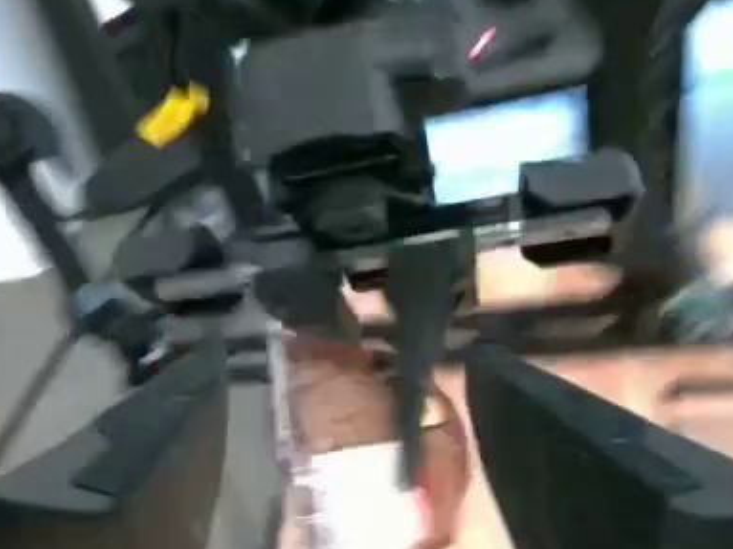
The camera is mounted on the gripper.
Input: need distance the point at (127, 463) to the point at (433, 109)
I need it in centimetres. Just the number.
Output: 14.5
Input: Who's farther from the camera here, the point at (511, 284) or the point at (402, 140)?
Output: point at (511, 284)
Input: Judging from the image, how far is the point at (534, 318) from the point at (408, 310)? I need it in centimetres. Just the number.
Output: 54.7
